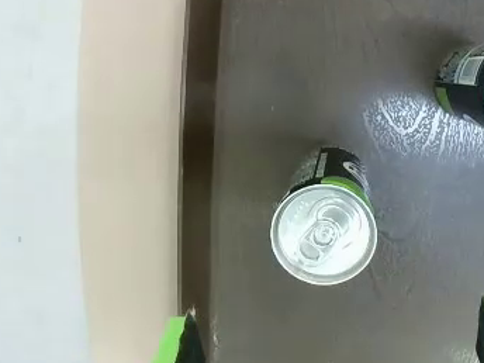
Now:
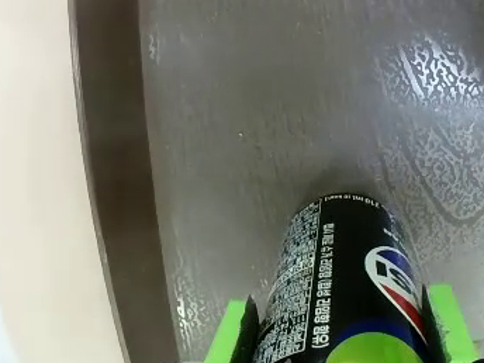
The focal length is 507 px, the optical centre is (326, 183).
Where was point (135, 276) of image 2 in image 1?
[194, 192]
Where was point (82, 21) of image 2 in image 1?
[191, 30]
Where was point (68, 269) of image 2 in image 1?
[143, 192]
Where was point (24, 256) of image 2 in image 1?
[112, 182]
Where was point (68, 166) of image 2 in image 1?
[158, 121]
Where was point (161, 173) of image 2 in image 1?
[220, 129]
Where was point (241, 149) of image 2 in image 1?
[271, 118]
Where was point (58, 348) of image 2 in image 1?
[119, 255]
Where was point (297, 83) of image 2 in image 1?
[308, 82]
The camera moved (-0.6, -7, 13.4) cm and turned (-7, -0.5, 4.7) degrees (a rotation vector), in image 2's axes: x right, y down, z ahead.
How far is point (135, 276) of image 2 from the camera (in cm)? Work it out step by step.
Same point in image 1: (194, 192)
Lens distortion: too large to triangulate
Estimated depth ≈ 21.2 cm
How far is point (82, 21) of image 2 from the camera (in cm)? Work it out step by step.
Same point in image 1: (191, 30)
Lens distortion: too large to triangulate
Estimated depth ≈ 16.5 cm
